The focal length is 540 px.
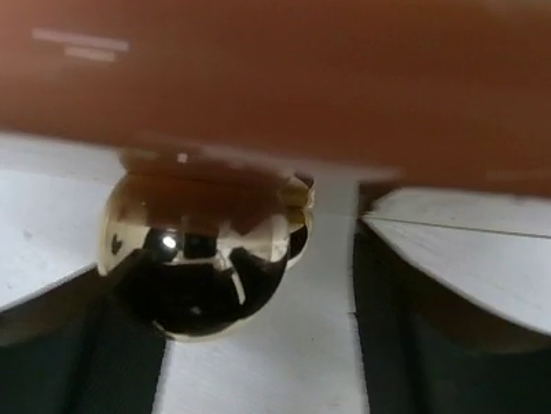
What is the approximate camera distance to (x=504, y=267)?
262 millimetres

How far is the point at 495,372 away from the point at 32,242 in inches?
11.19

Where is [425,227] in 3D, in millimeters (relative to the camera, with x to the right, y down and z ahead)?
(74, 10, 266)

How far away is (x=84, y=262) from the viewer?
0.941ft

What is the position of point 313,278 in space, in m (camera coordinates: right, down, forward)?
(0.019, 0.035, 0.272)

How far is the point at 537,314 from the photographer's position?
0.260 metres

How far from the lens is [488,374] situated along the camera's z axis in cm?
4.9

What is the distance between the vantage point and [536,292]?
10.25 inches

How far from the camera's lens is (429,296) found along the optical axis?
3.66 inches

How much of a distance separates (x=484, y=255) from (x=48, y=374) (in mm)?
237

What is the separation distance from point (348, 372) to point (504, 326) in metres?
0.201

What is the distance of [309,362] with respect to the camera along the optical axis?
273mm

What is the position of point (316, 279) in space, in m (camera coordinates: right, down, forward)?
(0.021, 0.036, 0.272)

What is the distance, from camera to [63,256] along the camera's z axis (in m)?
0.288

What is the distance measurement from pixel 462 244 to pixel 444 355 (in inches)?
8.56

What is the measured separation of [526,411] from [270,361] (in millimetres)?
236

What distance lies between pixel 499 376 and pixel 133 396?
0.236 feet

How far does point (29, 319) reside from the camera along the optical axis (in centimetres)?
8.2
